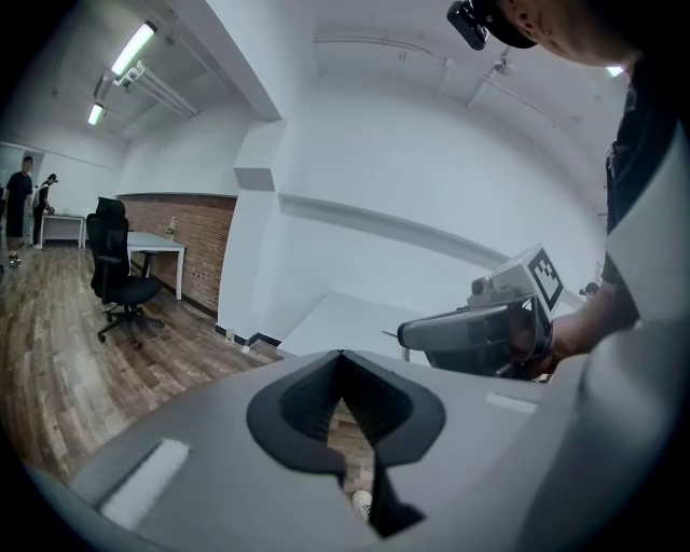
In this image, the depth of the point at (289, 260) is roughly 5 ft.
From where the picture was taken, the point at (484, 217) is about 4 ft away.
Measured from the camera, the point at (306, 128) is 4 ft away.
Between the point at (233, 277) and the point at (404, 211), the distance is 5 ft.
